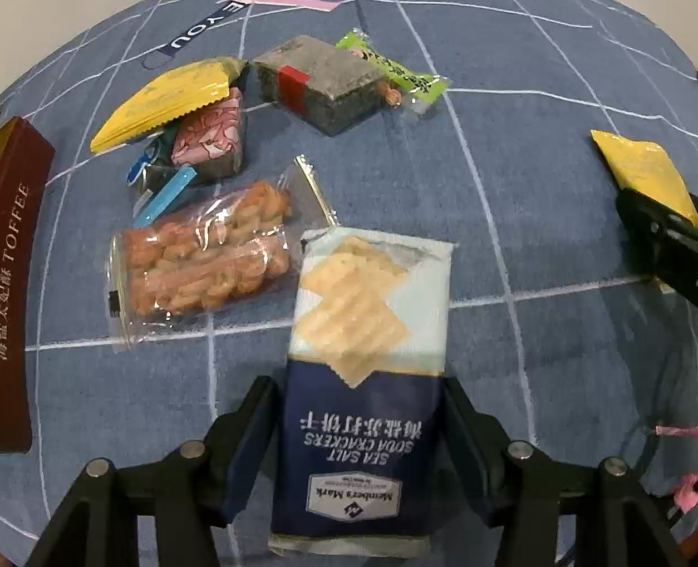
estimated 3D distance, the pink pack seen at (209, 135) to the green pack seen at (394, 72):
9.9cm
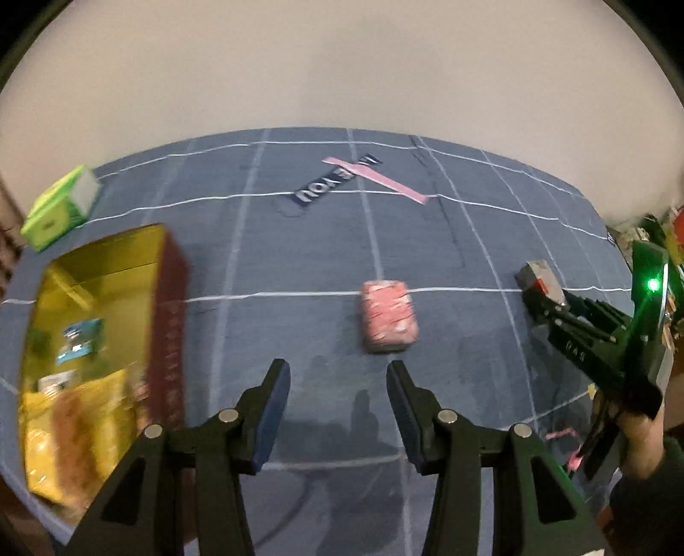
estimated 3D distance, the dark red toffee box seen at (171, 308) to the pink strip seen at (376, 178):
25.6cm
